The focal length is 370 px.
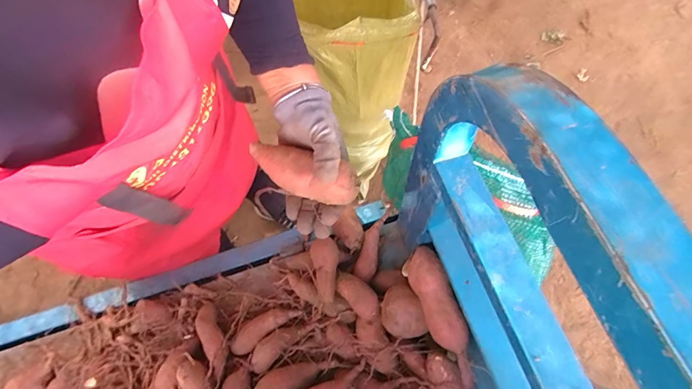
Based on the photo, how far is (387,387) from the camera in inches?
20.55

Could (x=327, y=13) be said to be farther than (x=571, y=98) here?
Yes

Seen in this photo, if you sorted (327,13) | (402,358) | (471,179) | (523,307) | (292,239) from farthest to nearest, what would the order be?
(327,13), (292,239), (402,358), (471,179), (523,307)

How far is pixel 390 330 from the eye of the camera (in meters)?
0.535

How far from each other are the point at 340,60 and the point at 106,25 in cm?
67.4

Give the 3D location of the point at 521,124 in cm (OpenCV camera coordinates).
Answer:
(9.9, -3.9, 20.7)

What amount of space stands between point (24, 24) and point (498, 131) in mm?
254

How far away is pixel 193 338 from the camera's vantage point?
1.898 feet

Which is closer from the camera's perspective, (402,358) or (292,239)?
(402,358)

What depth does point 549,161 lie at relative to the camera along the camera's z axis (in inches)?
7.56

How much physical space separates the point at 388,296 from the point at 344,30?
0.543 meters

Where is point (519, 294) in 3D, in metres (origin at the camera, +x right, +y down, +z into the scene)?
(0.148, 0.085, 0.314)

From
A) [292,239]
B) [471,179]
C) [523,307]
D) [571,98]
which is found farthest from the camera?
[292,239]

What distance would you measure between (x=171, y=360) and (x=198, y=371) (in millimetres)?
49

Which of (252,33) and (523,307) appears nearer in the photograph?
(523,307)

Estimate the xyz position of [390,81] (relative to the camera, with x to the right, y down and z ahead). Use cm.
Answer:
(11.6, -29.5, 96.2)

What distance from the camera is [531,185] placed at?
213 mm

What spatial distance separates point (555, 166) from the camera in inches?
7.44

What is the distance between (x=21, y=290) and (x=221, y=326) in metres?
1.246

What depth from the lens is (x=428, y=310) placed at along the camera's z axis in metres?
0.498

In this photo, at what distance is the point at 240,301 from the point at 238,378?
0.409 feet

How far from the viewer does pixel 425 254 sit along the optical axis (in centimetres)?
52.3

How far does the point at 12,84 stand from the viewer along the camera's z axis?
0.179 meters
